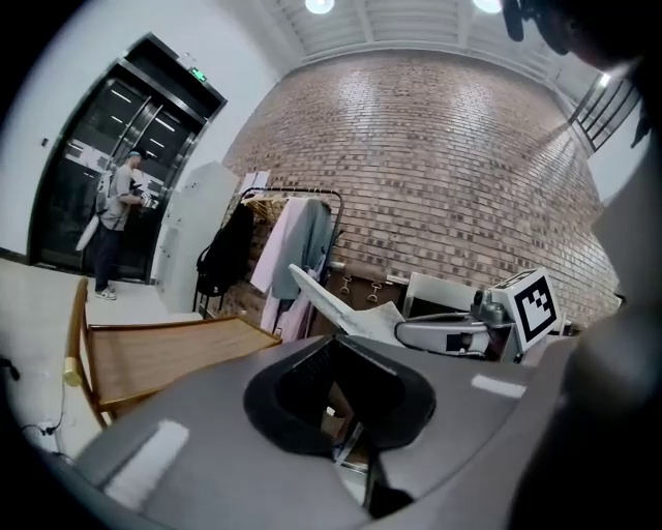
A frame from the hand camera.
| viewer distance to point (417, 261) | 932 mm. |
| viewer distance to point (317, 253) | 908 mm. |
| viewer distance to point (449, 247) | 870 mm. |
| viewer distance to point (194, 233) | 1406 mm. |
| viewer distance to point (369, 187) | 1119 mm. |
